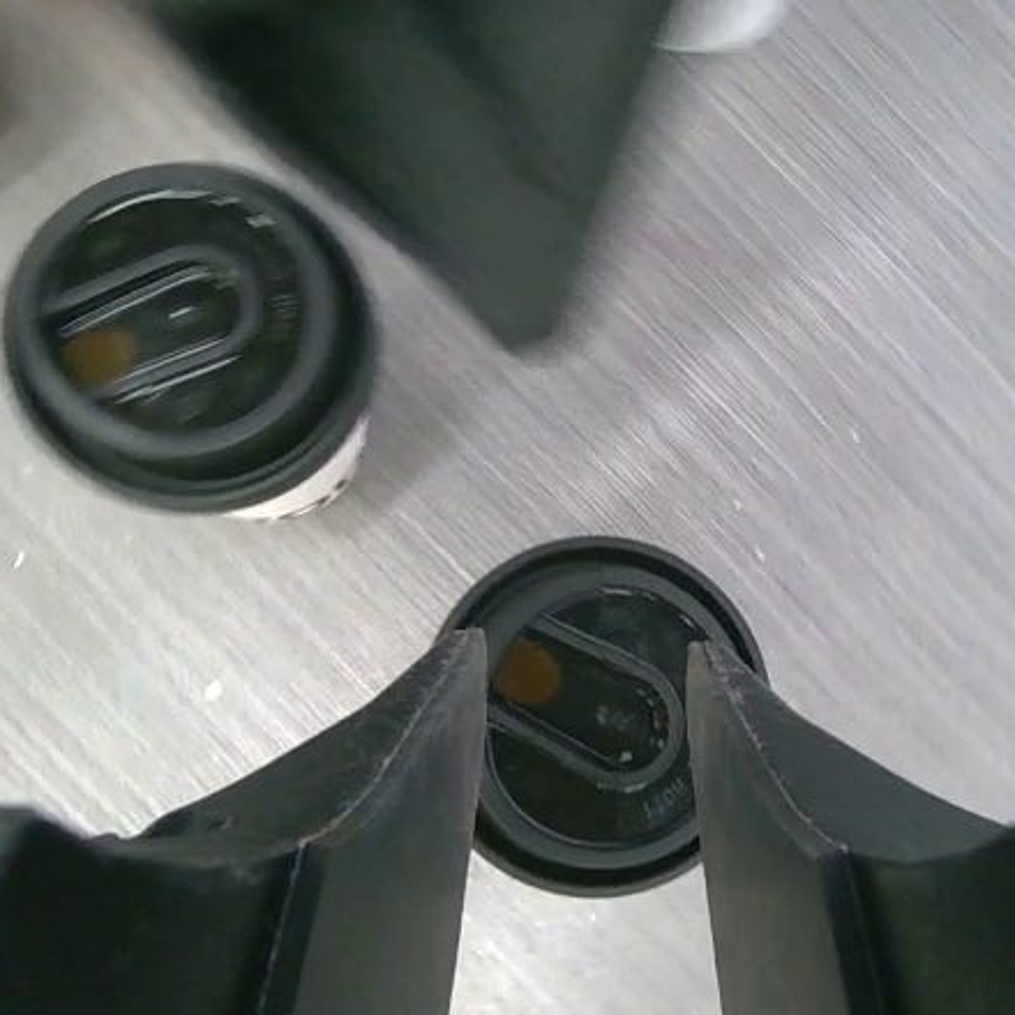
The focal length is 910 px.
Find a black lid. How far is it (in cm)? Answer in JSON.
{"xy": [591, 621], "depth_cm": 21.7}
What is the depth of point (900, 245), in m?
0.379
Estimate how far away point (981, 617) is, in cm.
36.3
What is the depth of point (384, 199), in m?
0.126
